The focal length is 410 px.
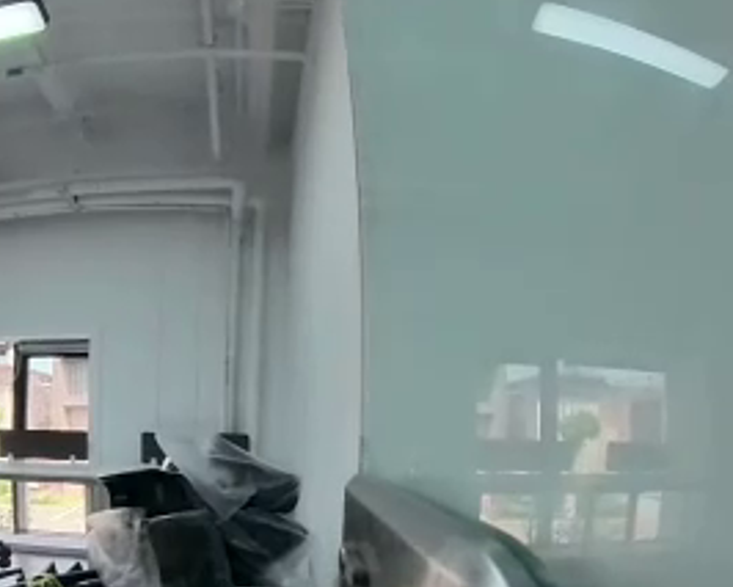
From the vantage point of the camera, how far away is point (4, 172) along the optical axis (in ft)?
9.75

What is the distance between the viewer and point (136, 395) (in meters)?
2.92

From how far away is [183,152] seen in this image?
3.49m

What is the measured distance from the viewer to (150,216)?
3.41 m

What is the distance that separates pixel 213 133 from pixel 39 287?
6.358 feet

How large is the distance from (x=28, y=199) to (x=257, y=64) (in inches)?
82.04

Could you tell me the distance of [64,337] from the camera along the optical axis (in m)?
2.90

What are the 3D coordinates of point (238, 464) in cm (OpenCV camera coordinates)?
(-36.4, 48.7, 109.8)

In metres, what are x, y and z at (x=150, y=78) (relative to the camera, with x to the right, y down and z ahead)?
(-1.562, -1.814, 3.070)

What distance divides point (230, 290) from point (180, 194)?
2.968 feet

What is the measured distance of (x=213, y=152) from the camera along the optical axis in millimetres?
3545

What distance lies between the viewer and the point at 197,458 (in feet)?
3.54

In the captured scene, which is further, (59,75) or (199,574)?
(59,75)

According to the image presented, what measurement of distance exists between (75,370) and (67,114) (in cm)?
220.1

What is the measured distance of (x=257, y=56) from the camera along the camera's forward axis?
2.44 meters

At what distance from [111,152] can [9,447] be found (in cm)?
272.5

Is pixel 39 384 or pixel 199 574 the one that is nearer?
pixel 199 574

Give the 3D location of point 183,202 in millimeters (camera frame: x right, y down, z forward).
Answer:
(-1465, -825, 3372)

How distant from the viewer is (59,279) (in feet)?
9.92

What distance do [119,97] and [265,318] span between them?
2251 mm
